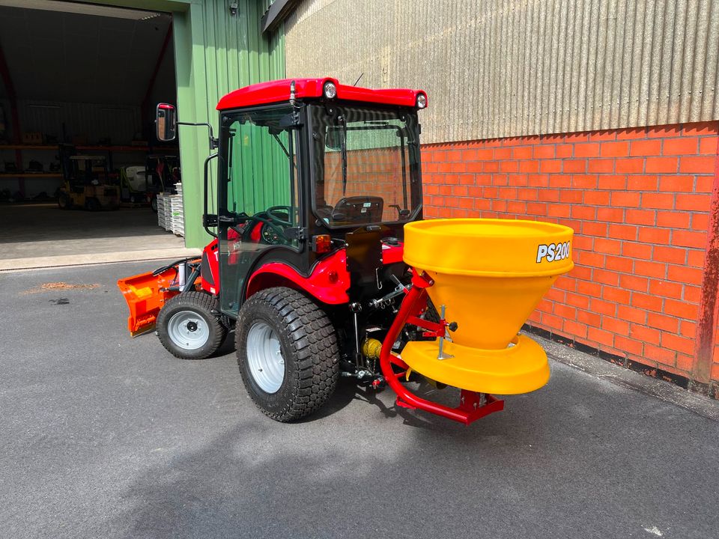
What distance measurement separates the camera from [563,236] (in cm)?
290

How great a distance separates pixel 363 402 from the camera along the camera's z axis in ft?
13.6

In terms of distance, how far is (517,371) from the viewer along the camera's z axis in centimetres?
294

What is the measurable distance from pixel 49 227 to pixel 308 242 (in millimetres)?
14895

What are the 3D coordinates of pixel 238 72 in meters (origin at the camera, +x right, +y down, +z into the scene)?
(-2.46, -4.00, 11.13)

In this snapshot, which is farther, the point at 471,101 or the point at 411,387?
the point at 471,101

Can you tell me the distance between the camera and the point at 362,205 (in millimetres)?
3889

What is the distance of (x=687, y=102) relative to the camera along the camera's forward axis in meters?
4.07

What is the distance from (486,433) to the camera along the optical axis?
146 inches

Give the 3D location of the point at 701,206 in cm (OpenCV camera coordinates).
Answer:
(256, -47, 409)

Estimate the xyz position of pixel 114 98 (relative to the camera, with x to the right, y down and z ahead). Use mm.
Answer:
(-12738, -8914, 28469)

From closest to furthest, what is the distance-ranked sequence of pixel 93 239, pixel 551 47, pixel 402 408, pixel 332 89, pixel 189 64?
1. pixel 332 89
2. pixel 402 408
3. pixel 551 47
4. pixel 189 64
5. pixel 93 239

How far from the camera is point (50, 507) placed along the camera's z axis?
9.60ft

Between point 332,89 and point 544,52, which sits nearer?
point 332,89

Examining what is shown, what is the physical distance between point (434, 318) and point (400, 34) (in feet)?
15.1

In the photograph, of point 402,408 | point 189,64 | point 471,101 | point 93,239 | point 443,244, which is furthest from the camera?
point 93,239

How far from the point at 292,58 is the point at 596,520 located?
31.6ft

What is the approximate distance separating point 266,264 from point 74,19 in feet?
56.1

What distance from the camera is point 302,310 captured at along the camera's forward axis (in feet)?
11.8

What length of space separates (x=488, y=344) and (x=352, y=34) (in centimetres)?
661

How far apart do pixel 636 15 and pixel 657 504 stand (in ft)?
12.0

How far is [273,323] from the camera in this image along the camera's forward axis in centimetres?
363

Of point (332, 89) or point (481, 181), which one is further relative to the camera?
point (481, 181)
